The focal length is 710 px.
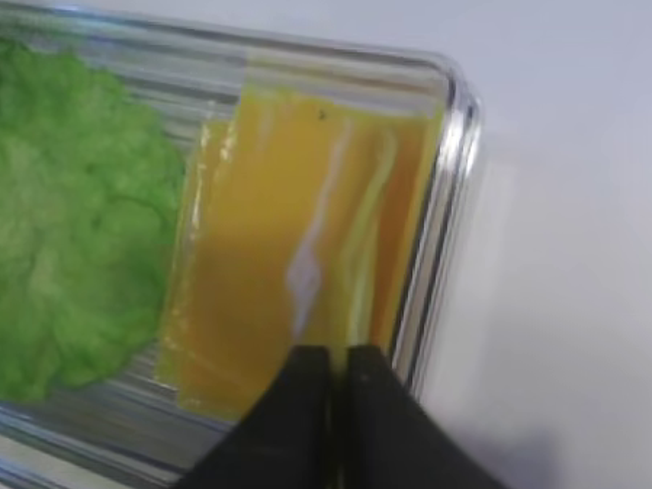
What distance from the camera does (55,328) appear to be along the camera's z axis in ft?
0.786

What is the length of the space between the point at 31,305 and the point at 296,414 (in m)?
0.178

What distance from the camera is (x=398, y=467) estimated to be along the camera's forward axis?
77mm

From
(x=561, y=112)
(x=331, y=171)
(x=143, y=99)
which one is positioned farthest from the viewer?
(x=143, y=99)

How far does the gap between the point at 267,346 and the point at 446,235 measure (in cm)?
6.3

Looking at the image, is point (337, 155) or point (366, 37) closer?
point (337, 155)

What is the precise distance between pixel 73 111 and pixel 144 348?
3.23 inches

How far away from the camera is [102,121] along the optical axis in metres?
0.235

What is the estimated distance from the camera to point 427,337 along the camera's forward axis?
0.226 meters

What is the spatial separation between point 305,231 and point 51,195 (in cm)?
9.7

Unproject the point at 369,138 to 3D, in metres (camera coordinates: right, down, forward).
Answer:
(0.012, -0.028, 0.190)

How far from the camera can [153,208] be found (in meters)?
0.233

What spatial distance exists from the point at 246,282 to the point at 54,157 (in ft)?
0.277

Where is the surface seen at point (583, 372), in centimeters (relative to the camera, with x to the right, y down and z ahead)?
(7.7, 3.8, 21.0)

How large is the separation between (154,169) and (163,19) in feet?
0.207

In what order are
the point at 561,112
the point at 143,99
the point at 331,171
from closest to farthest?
the point at 331,171 < the point at 561,112 < the point at 143,99

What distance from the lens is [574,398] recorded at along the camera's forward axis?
0.211 meters

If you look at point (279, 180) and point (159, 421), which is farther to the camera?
point (159, 421)

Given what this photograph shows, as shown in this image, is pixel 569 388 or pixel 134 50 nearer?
pixel 569 388

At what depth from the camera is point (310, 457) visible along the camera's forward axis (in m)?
0.083

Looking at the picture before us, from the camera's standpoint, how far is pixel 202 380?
0.217m

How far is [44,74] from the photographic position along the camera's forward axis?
0.240 metres

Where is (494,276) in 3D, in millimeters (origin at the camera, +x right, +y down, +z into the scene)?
(53, 10, 221)
